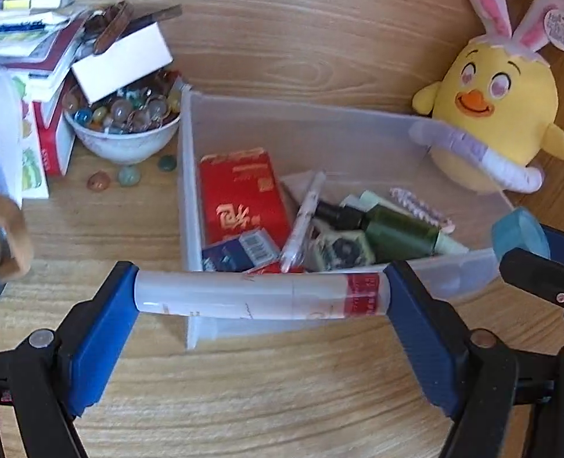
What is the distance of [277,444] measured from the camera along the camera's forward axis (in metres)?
0.179

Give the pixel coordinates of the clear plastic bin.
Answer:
[321,127]

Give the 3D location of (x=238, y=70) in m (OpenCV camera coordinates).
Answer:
(-0.043, -0.157, 0.328)

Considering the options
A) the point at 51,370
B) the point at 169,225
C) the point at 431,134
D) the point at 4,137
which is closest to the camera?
the point at 51,370

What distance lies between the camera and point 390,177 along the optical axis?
35.7cm

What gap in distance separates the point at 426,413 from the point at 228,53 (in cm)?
34.9

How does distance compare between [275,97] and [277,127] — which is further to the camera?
[275,97]

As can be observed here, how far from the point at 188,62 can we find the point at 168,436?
1.014ft

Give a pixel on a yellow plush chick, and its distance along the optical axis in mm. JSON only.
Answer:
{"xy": [495, 116], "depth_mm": 300}

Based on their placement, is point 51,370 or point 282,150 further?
point 282,150

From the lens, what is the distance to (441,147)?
1.089 ft

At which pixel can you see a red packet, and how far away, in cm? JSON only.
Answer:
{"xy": [242, 196], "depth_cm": 25.3}

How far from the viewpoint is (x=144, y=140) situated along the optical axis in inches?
9.70

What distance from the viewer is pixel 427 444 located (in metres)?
0.192

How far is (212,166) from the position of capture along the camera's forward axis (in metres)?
0.265

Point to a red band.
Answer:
[362, 295]

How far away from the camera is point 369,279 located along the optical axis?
114mm

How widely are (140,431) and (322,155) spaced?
262 millimetres

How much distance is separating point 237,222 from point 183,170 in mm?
61

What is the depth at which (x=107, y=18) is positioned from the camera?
0.217 m

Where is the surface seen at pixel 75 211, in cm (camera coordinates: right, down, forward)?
(-15.9, -0.9, 24.3)
